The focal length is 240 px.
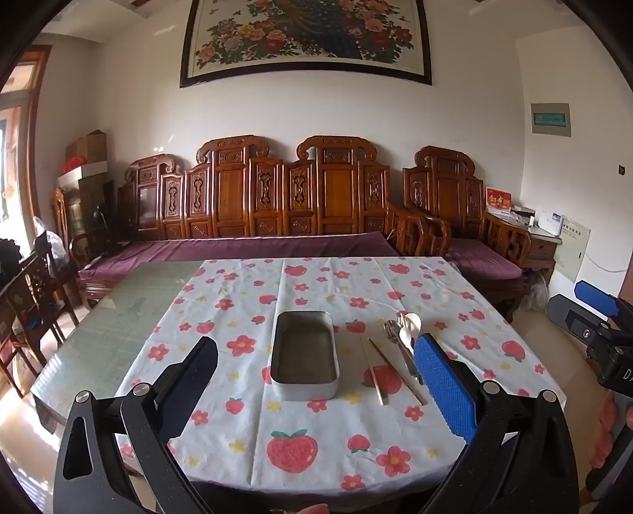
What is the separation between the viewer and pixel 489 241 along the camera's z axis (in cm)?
146.6

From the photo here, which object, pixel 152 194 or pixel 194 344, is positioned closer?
pixel 194 344

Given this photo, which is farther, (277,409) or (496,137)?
(496,137)

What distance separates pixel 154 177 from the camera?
1.433 m

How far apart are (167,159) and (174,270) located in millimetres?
1099

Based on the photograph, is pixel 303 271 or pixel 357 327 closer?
pixel 357 327

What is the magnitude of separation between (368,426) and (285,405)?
15.0cm

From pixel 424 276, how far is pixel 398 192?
37.27 inches

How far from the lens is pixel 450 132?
4.558 ft

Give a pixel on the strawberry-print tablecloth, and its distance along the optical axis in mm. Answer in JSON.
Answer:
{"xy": [317, 455], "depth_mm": 296}

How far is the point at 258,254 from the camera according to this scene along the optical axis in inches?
49.83

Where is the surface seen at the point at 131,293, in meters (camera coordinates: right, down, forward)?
(-0.667, 0.090, 0.689)

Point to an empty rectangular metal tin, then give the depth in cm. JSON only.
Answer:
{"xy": [306, 353], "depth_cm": 50.7}

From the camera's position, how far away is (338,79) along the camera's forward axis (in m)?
1.261

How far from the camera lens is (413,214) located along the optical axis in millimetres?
1206

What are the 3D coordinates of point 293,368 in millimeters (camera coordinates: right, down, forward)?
(-46, 202, 466)

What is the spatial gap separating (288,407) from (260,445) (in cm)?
9.1

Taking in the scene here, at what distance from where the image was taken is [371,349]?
0.514 meters

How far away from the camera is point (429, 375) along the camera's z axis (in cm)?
9.3
